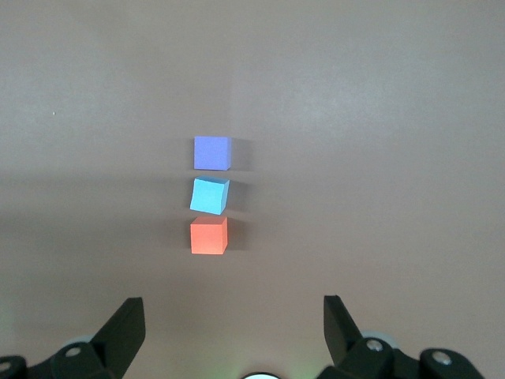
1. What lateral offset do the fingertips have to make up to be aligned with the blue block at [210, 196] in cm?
Should be 6.8cm left.
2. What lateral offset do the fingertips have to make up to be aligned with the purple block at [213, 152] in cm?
Should be 6.1cm left.
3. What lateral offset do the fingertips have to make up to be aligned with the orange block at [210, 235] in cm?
Should be 7.0cm left.
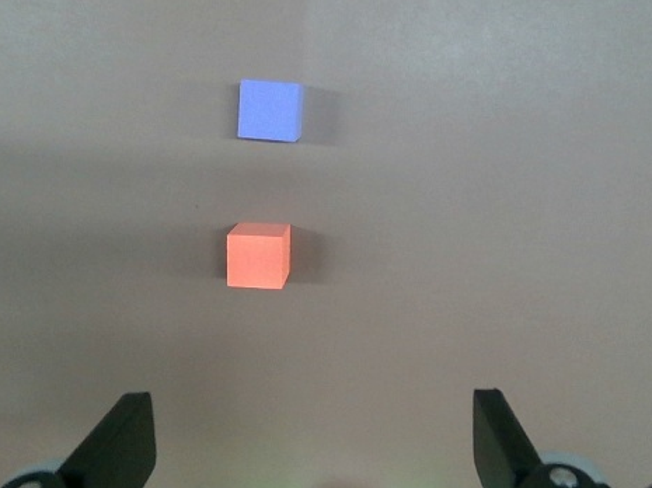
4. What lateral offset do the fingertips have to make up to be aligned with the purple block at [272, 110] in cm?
Should be 6.6cm left.
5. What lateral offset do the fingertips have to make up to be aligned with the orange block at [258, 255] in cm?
Should be 8.5cm left.
